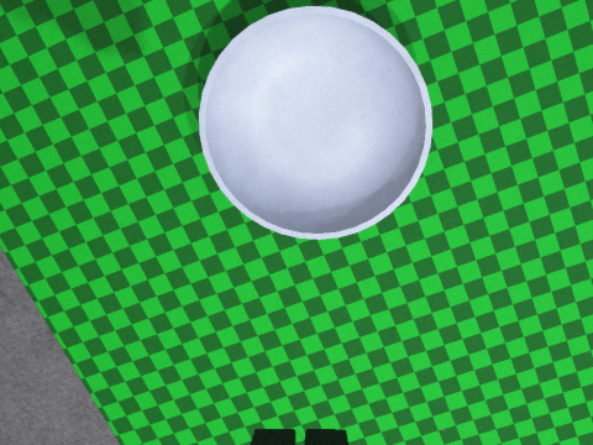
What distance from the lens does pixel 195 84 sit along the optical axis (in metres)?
0.30

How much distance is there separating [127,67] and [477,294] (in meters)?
0.22

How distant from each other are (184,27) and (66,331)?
184 mm

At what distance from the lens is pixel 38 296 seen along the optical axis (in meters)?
0.35

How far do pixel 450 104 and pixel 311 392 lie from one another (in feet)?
0.59

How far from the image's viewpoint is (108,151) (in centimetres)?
31.8

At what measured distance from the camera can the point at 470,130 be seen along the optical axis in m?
0.30

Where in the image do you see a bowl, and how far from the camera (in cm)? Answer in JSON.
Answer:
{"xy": [315, 122], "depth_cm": 30.0}

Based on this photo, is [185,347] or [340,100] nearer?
[340,100]

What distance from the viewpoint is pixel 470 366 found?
341 mm

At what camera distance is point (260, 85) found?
0.968 feet

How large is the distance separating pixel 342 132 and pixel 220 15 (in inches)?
3.17

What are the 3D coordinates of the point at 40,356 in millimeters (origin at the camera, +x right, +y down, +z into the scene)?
(-504, 264, 1227)

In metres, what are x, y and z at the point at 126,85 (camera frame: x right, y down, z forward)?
(-0.084, -0.068, 0.306)

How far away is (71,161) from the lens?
1.054ft

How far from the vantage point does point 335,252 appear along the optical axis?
1.068 feet
